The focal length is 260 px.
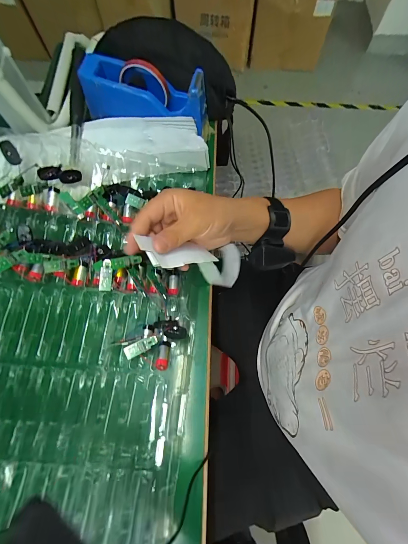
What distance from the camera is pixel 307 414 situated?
26.7 cm

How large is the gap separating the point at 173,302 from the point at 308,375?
20.7 cm

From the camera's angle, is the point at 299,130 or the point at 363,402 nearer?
the point at 363,402

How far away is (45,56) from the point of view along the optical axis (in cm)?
157.3

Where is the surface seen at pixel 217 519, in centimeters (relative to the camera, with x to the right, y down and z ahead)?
(2.3, 42.0, 41.4)

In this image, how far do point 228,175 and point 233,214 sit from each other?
520mm

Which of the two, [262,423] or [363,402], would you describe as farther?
[262,423]

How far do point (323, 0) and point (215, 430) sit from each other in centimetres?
201.2

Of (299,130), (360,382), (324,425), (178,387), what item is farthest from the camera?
(299,130)

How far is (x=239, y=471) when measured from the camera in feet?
1.436

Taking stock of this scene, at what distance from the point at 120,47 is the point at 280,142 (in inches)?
20.36

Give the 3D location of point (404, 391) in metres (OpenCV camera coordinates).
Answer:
(0.139, 0.083, 0.168)

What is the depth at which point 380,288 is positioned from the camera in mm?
205

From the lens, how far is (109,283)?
36.9 centimetres

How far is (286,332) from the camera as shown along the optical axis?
357mm

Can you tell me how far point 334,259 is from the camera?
0.281 meters

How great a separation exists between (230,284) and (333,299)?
0.545ft

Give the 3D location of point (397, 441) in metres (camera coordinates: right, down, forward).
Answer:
(0.129, 0.113, 0.160)

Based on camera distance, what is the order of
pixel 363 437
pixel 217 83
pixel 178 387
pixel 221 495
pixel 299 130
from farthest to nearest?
pixel 299 130 > pixel 217 83 > pixel 221 495 > pixel 178 387 > pixel 363 437

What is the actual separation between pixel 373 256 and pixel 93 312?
36.3cm

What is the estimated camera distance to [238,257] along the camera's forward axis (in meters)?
0.431

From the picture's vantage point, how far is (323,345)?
274mm

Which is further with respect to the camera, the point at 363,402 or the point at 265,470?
the point at 265,470
